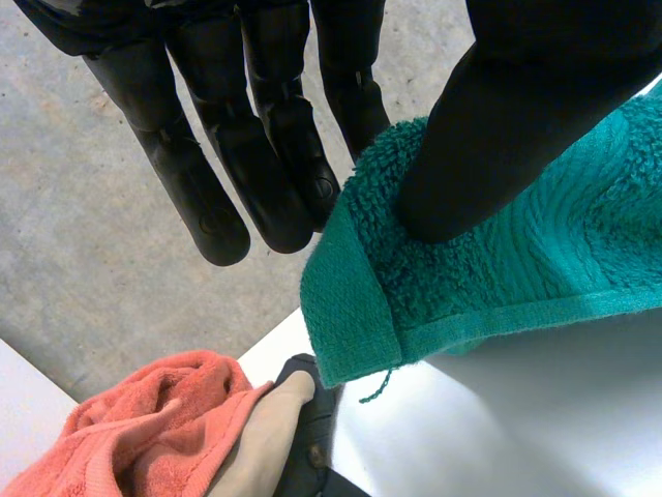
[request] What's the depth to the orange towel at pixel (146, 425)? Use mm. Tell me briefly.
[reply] About 262 mm from the camera.
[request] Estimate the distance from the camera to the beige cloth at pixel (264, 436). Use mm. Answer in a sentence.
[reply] The camera is 265 mm from the beige cloth at pixel (264, 436).
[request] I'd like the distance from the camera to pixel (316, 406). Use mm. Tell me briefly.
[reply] Approximately 318 mm.
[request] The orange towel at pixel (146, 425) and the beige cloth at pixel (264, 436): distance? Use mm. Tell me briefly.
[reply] Roughly 77 mm in a straight line.
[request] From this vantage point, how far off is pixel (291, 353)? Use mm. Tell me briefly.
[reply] Looks like 527 mm.
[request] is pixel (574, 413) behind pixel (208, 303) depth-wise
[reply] no
